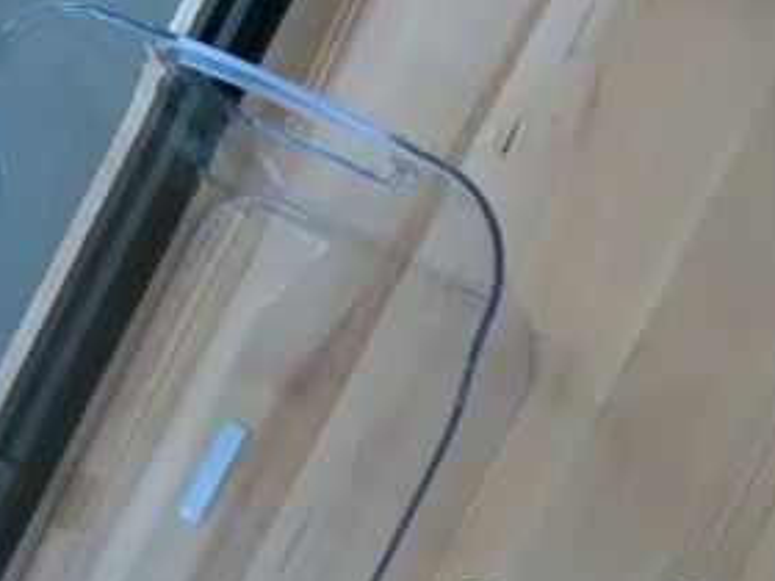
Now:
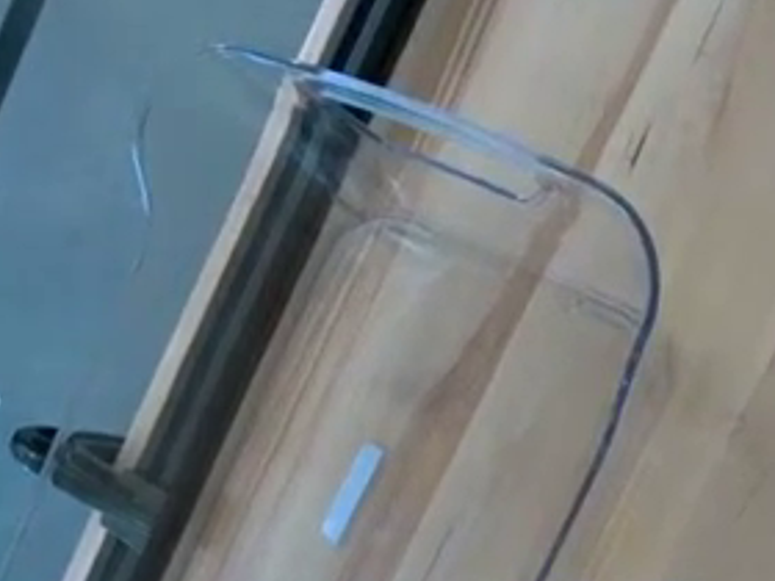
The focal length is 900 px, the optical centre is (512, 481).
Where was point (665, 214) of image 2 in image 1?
[535, 204]
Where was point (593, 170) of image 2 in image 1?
[463, 157]
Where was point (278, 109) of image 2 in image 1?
[145, 79]
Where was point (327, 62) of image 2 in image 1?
[197, 34]
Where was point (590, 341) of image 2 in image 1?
[457, 328]
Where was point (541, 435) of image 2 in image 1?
[405, 420]
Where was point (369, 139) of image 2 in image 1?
[238, 117]
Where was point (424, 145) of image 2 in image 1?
[296, 125]
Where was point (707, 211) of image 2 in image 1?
[573, 205]
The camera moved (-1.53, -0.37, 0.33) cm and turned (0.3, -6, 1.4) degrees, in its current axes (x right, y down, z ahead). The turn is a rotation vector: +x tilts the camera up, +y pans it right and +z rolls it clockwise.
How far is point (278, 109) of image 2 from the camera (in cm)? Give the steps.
Match in image 1: (145, 79)
Lens distortion: small
With the camera's turn undone = (145, 79) rotated by (-0.3, 6, -1.4) degrees = (242, 107)
Shift in x = 242 − 278 = -36 px
Pixels from centre = 242 − 512 = -270 px
Depth = (focal length × move right − pixels from centre × move ahead) ÷ shift = (900 × (-1.53) − (-270) × 0.33) ÷ (-36) = (-1377 − (-89.1)) ÷ (-36) = -1287.9 ÷ (-36) = 35.8 cm
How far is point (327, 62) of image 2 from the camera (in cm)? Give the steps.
Match in image 1: (197, 34)
Lens distortion: small
With the camera's turn undone = (197, 34) rotated by (-0.3, 6, -1.4) degrees = (290, 60)
Shift in x = 290 − 327 = -37 px
Pixels from centre = 290 − 512 = -222 px
Depth = (focal length × move right − pixels from centre × move ahead) ÷ shift = (900 × (-1.53) − (-222) × 0.33) ÷ (-37) = (-1377 − (-73.26)) ÷ (-37) = -1303.74 ÷ (-37) = 35.2 cm
